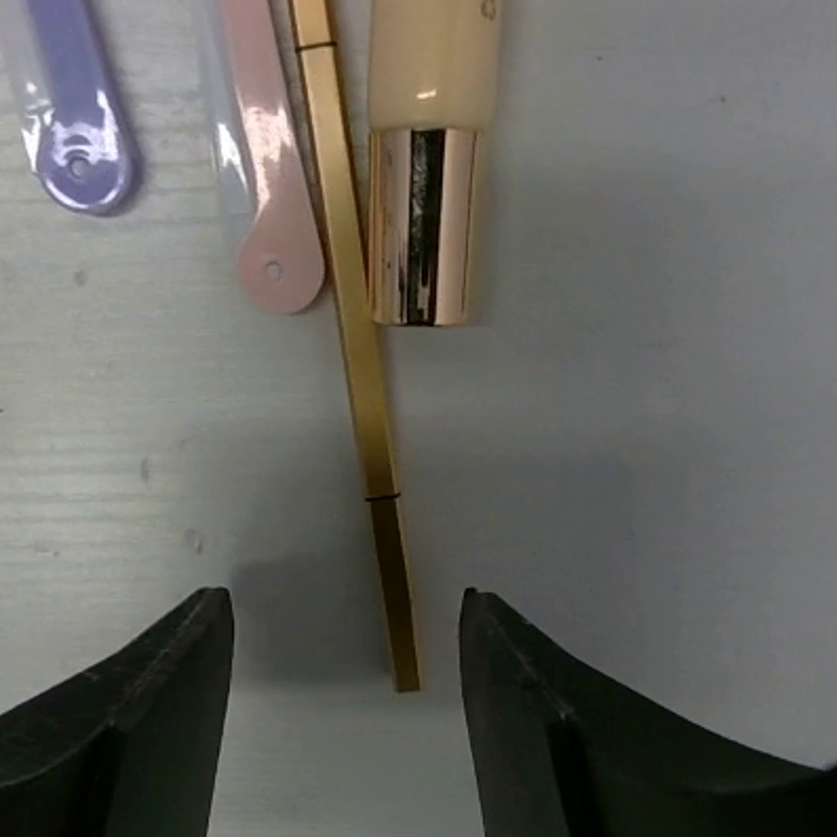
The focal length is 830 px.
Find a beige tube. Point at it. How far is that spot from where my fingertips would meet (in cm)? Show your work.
Where the fingertips would meet: at (343, 608), depth: about 14.9 cm
Beige tube: at (437, 36), depth: about 11.6 cm
Forward = object depth - fingertip depth = 11.6 - 14.9 = -3.3 cm
Right of the fingertips: about 1.3 cm
Down from the fingertips: about -8.5 cm
Straight-line distance = sqrt(forward^2 + right^2 + down^2) = sqrt((-3.3)^2 + 1.3^2 + (-8.5)^2) = 9.2 cm
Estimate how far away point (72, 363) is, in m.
0.14
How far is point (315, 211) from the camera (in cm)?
13.6
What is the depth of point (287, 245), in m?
0.14
